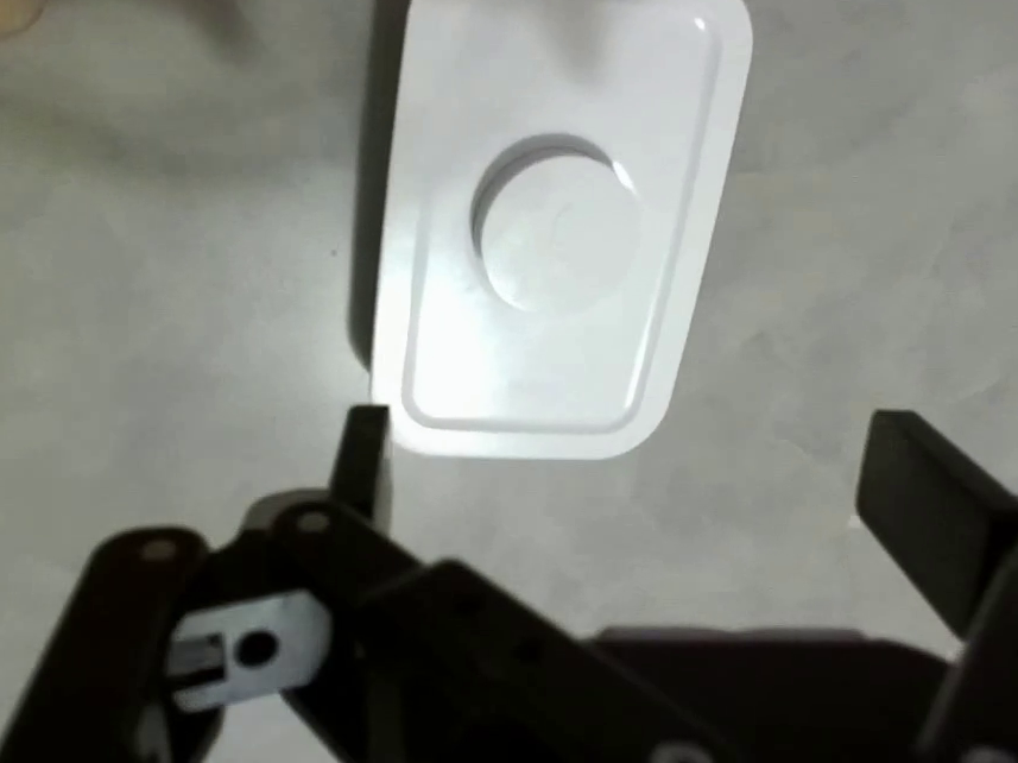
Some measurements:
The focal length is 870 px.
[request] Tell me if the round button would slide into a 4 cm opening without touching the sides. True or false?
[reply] False.
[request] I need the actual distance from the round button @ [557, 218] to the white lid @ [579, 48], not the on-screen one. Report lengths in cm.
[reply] 5.0 cm.
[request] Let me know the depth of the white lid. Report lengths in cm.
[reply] 25.9 cm.
